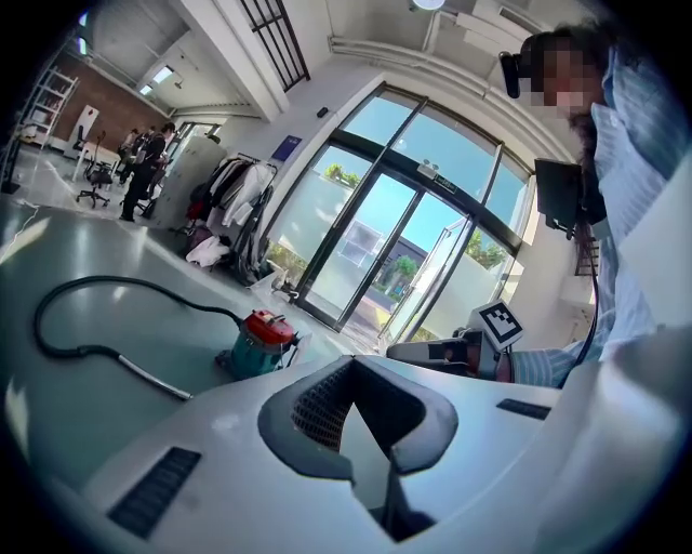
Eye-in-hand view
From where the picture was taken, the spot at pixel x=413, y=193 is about 84 in away.
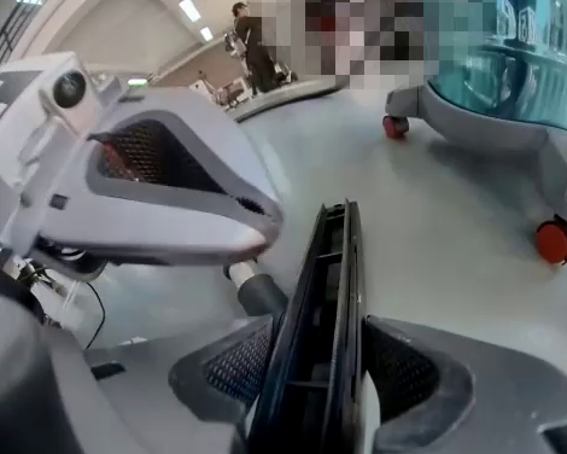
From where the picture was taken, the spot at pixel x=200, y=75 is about 168 in away.
